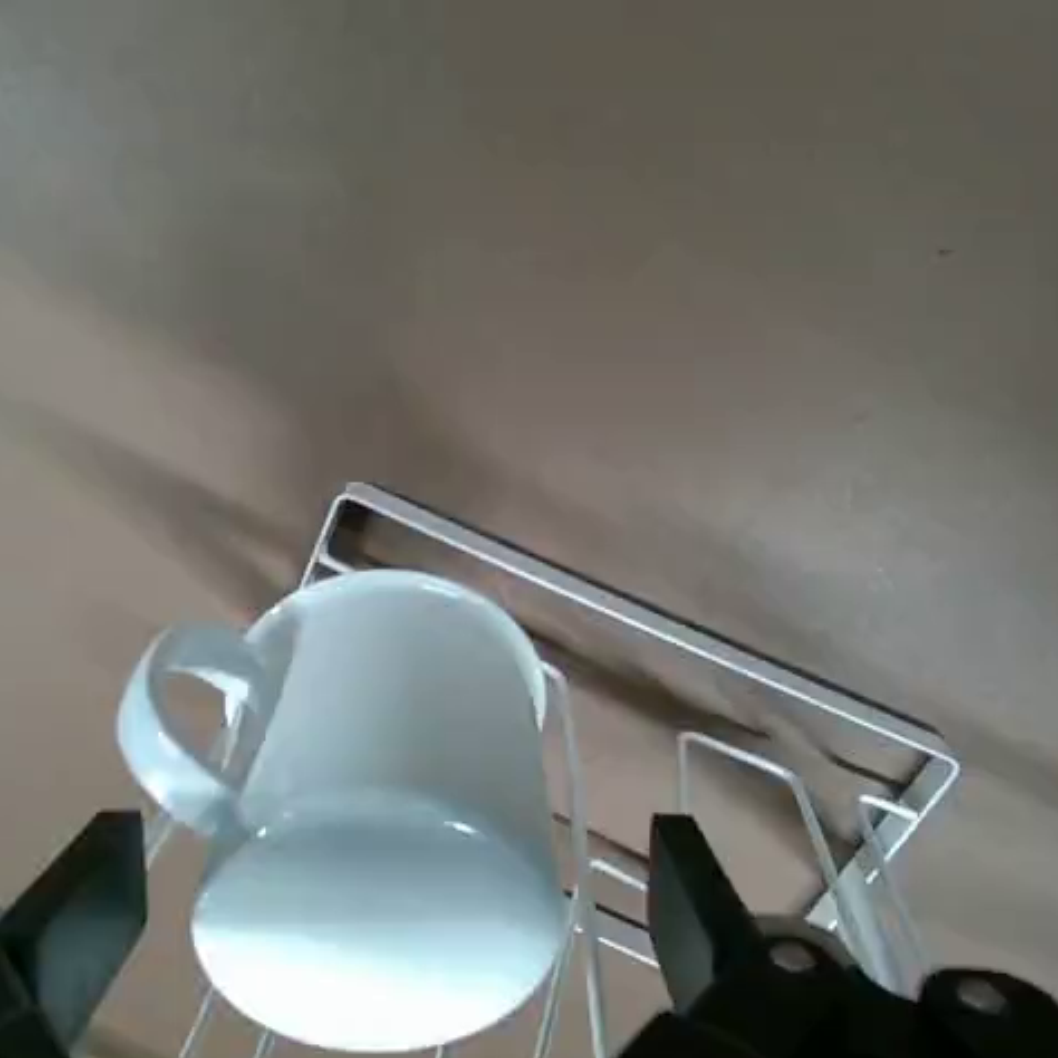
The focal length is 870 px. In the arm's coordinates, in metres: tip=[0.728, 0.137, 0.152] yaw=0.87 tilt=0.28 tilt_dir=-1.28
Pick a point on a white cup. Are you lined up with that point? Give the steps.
White cup: at (376, 826)
Going straight down, the gripper lands at: (402, 828)
Error right in the picture ≈ -0.002 m
Error up in the picture ≈ 0.006 m
Picture right, in the arm's axes = (cos(yaw), sin(yaw)) = (cos(0.87), sin(0.87)) = (0.645, 0.764)
Picture up, in the arm's axes = (-sin(yaw), cos(yaw)) = (-0.764, 0.645)
Move = error right × picture right + error up × picture up = -0.002 × (0.645, 0.764) + 0.006 × (-0.764, 0.645) = (-0.006, 0.002) m
Goal = tip + move = (0.728, 0.137) + (-0.006, 0.002) = (0.722, 0.139) m
Distance to move = √((-0.006)² + 0.002²) = 0.006 m
Lined up (within 0.02 m)? 0.006 < 0.02, so yes
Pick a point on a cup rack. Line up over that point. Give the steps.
Cup rack: at (764, 668)
Going straight down, the gripper lands at: (402, 828)
Error right in the picture ≈ 0.092 m
Error up in the picture ≈ -0.043 m (measured in the arm's xy plane; from this camera angle, the point appears above the landing spot)
Picture right, in the arm's axes = (cos(yaw), sin(yaw)) = (cos(0.87), sin(0.87)) = (0.645, 0.764)
Picture up, in the arm's axes = (-sin(yaw), cos(yaw)) = (-0.764, 0.645)
Move = error right × picture right + error up × picture up = 0.092 × (0.645, 0.764) + (-0.043) × (-0.764, 0.645) = (0.092, 0.043) m
Goal = tip + move = (0.728, 0.137) + (0.092, 0.043) = (0.820, 0.180) m
Distance to move = √(0.092² + 0.043²) = 0.102 m
Lined up already (within 0.02 m)? 0.102 ≥ 0.02, so no
